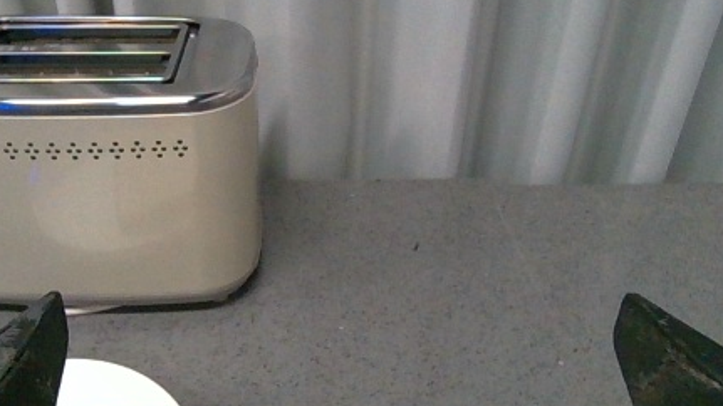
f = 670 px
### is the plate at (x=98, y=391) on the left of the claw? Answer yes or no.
Yes.

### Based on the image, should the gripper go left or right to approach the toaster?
Left.

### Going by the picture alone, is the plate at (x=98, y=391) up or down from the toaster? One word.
Down.

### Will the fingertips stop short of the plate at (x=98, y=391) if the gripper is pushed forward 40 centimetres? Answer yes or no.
No.

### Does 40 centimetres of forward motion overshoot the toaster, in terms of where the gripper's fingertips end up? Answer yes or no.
Yes.

